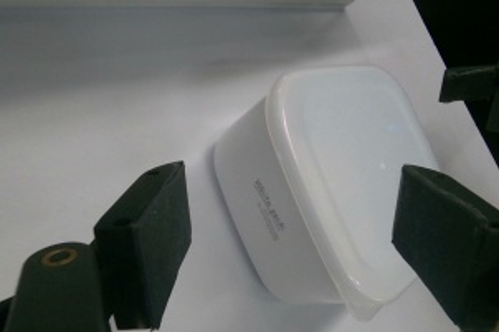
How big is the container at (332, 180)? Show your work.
Real size ≈ 10.7 cm
Opposite edges: (284, 75), (384, 305)
Size in the image = sqrt((384 - 284)^2 + (305 - 75)^2) = 251 px
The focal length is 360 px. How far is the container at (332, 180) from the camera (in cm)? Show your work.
Depth = focal length * real size / size in the image = 360 * 10.7 / 251 = 15.3 cm
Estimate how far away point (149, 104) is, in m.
0.182
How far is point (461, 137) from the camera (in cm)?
45.4
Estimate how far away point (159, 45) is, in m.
0.197
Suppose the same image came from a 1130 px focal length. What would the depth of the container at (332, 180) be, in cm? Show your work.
Depth = focal length * real size / size in the image = 1130 * 10.7 / 251 = 48.2 cm
